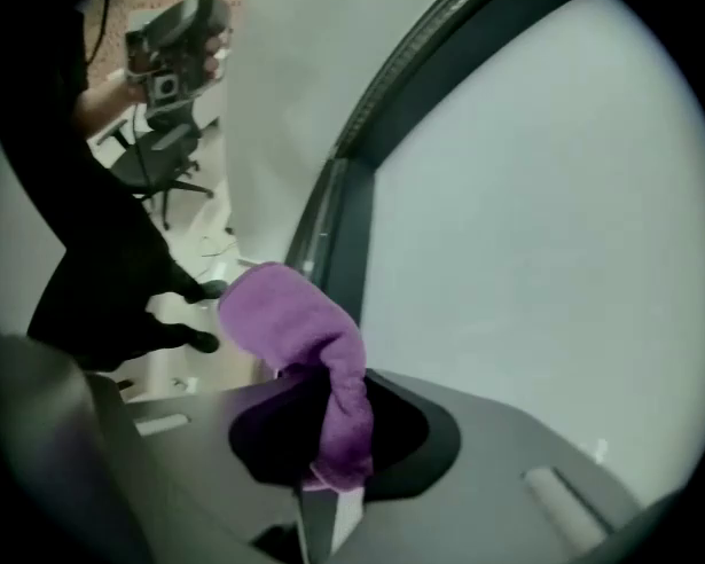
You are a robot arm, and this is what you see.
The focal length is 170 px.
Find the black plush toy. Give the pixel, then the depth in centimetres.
The camera can't see the black plush toy from here.

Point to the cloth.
(292, 326)

